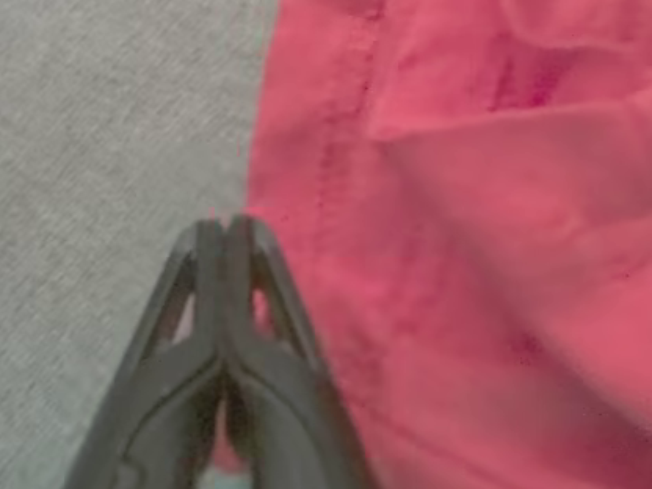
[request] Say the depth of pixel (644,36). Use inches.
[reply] Around 4.0 in.
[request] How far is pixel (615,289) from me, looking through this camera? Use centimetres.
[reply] About 8.9 cm.
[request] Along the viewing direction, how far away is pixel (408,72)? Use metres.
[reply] I'd estimate 0.100 m.
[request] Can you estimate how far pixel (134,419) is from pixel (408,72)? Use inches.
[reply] Approximately 2.2 in.
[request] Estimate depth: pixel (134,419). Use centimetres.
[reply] About 7.0 cm from the camera.
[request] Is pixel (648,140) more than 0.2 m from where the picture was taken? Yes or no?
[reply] No.
